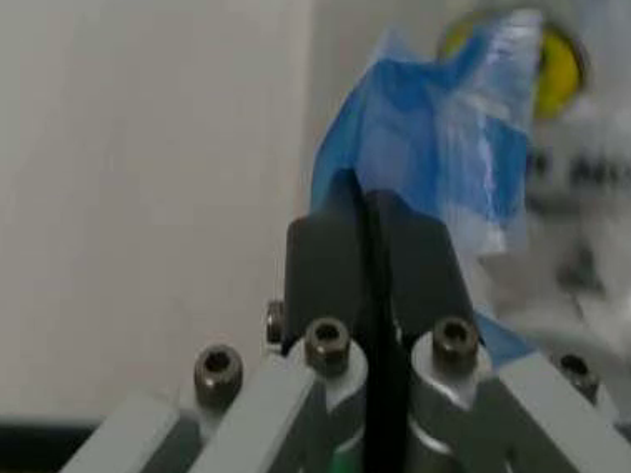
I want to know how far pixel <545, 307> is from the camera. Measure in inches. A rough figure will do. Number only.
18
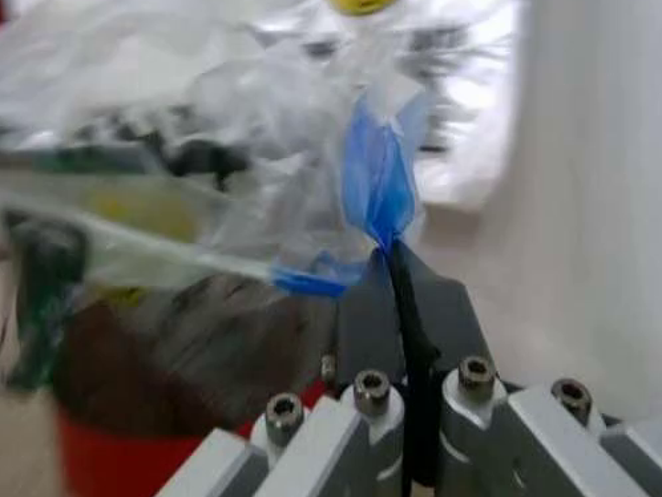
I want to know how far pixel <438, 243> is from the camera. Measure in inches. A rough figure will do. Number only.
19
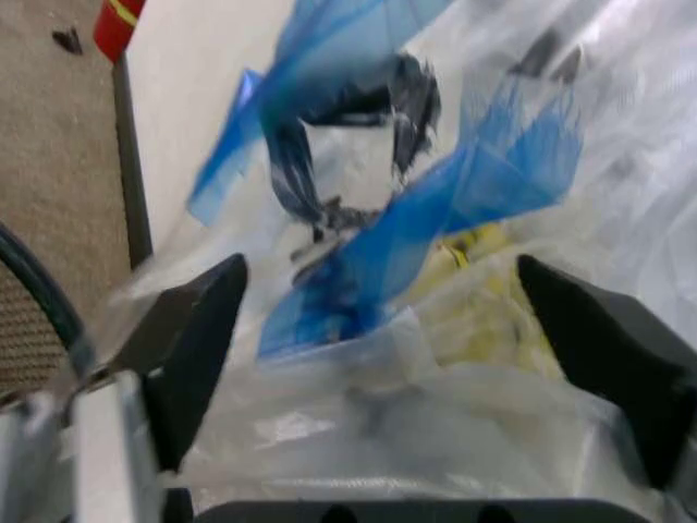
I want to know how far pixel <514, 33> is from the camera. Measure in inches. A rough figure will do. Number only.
7
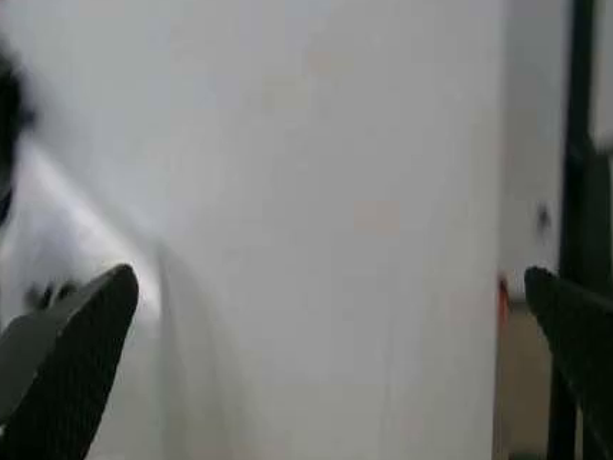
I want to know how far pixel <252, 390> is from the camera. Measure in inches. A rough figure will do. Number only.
18
